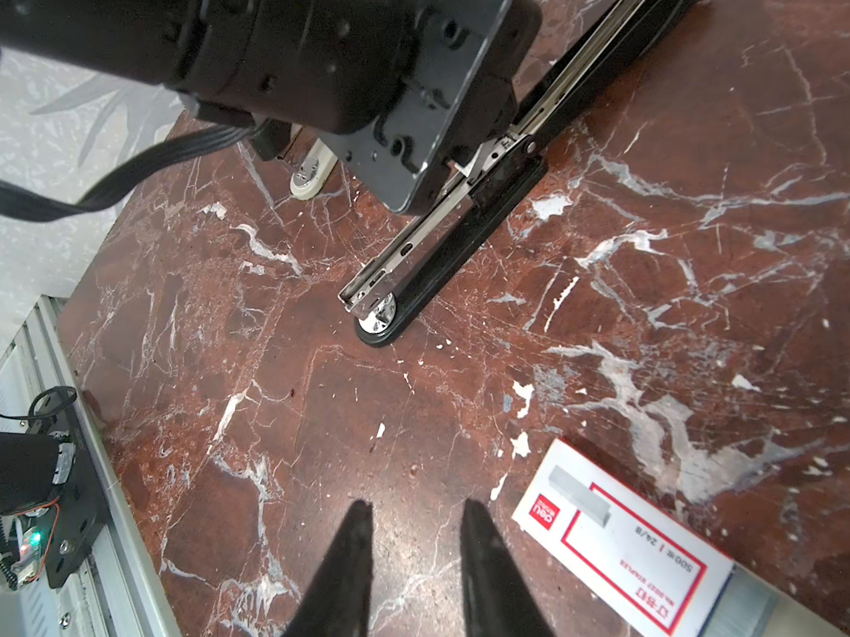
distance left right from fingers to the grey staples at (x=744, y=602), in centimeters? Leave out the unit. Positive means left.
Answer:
-11.5
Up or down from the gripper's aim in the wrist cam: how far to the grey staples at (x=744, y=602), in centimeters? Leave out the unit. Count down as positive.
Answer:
6.2
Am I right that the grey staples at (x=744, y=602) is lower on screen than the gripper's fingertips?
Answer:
yes
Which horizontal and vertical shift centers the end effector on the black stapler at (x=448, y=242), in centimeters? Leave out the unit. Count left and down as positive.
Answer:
-2.6, -0.1
